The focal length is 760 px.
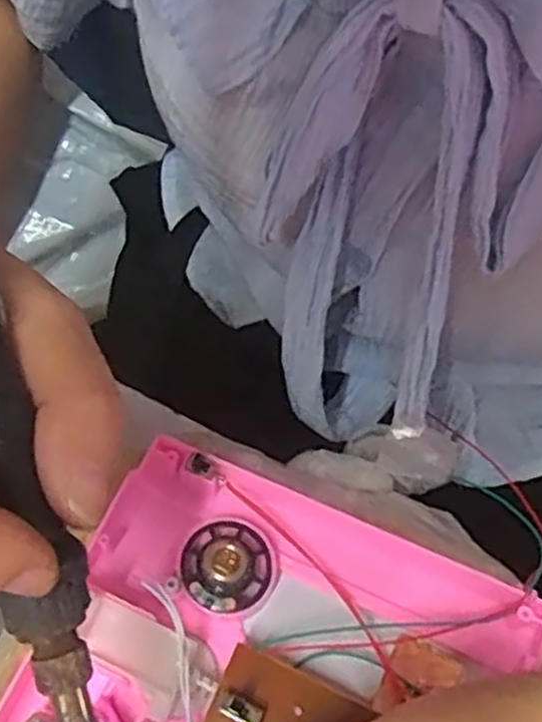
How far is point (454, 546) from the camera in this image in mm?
254

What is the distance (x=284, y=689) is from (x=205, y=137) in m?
0.183

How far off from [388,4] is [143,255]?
0.857 feet

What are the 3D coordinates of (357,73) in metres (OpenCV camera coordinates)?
(0.023, -0.079, 0.214)

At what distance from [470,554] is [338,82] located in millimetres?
151

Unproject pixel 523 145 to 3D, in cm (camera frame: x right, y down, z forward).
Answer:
(7.0, -6.1, 22.5)

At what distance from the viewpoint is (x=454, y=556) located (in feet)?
0.823

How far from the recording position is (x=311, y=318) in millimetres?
289

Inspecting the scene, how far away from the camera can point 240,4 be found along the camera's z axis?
9.05 inches

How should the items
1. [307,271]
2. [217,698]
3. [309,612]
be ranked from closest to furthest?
[217,698] < [309,612] < [307,271]

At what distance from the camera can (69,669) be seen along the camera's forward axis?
16.3 cm

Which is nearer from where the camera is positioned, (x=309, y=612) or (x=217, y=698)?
(x=217, y=698)

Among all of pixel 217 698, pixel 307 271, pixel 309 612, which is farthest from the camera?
pixel 307 271

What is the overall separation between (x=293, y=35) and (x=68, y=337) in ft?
0.407

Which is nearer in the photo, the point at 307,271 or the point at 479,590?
the point at 479,590

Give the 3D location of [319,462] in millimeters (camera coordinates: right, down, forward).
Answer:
(16, 36, 273)

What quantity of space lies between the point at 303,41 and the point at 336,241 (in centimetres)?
6.4

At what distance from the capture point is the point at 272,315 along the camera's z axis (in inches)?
14.53

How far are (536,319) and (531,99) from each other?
0.077 metres

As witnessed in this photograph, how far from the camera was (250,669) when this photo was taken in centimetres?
22.1

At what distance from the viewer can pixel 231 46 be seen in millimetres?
236

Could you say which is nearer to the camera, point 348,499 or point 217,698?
point 217,698

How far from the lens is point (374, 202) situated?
25.7cm
